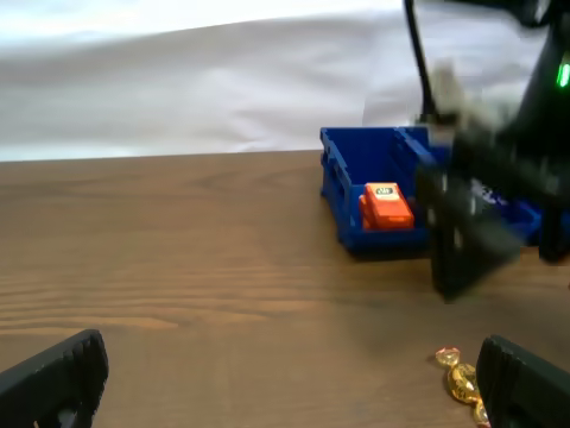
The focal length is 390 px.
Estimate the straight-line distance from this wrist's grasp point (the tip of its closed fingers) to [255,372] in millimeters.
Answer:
200

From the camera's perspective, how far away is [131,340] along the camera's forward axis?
30.1cm

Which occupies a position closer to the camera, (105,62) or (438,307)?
(438,307)

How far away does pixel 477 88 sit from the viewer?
0.60m

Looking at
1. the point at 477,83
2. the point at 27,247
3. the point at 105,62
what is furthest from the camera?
the point at 477,83

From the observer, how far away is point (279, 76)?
55.5cm

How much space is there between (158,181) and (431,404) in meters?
0.42

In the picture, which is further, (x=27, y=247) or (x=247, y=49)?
(x=247, y=49)

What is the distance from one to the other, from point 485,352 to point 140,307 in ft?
0.99

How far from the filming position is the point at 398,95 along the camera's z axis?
592 mm

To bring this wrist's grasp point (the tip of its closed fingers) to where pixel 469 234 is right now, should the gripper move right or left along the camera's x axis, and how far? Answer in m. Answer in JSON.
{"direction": "right", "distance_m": 0.090}

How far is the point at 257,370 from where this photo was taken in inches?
11.04

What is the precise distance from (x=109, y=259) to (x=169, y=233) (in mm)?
67

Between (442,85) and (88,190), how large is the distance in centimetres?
44.3

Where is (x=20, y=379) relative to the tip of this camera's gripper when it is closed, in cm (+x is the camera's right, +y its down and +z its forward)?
(-5.0, -0.5, -2.4)

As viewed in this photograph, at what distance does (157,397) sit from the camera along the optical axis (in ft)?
0.86

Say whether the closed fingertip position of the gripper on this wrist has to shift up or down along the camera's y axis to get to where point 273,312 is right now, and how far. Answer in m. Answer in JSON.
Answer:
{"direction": "down", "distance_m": 0.048}

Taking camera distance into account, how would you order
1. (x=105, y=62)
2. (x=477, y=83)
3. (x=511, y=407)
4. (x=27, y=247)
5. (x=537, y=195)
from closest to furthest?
(x=511, y=407) < (x=537, y=195) < (x=27, y=247) < (x=105, y=62) < (x=477, y=83)

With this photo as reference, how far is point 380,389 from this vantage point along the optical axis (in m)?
0.27

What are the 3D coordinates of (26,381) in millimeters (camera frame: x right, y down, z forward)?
(-50, 32, 73)

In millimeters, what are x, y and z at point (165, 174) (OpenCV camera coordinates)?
(-170, -57, 547)

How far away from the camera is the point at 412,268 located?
38.1cm

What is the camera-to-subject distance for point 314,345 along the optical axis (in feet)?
0.98

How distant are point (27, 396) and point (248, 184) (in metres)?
0.46

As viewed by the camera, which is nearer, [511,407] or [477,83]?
[511,407]

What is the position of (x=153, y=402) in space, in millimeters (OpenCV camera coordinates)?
(-89, 127, 259)

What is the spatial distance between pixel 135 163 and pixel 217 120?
0.455 feet
